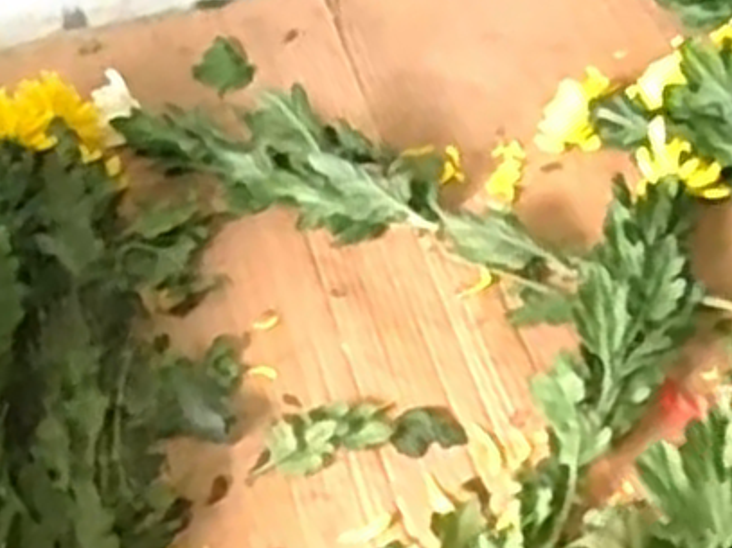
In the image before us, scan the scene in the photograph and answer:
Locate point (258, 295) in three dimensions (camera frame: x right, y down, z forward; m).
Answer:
(-0.087, 0.017, 1.080)

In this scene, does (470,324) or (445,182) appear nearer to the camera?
(470,324)

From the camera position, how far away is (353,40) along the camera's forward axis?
128.9 cm

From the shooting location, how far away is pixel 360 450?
3.168 feet

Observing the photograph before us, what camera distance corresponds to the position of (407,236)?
1.101 metres

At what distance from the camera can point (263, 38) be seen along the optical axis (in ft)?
4.218

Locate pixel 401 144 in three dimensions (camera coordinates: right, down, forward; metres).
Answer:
(0.032, -0.115, 1.193)

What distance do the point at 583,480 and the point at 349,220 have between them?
314 mm

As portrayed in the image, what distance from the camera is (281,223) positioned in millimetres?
1135

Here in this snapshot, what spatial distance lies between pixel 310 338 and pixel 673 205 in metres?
0.304

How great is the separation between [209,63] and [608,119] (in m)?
0.382

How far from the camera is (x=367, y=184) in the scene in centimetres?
109.6

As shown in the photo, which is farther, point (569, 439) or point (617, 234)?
point (617, 234)

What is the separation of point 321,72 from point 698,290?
1.408 ft

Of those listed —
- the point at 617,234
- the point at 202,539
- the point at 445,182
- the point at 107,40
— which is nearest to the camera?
the point at 202,539

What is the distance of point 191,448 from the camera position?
0.968 meters

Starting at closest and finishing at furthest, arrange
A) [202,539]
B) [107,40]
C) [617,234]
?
[202,539] < [617,234] < [107,40]

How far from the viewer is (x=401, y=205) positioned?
3.598ft

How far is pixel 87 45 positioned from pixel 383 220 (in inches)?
15.12

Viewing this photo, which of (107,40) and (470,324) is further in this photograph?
(107,40)

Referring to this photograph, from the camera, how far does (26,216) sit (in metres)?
1.066

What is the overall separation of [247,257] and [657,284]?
13.10 inches

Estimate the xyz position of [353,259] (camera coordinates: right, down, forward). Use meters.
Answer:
(-0.010, -0.012, 1.099)
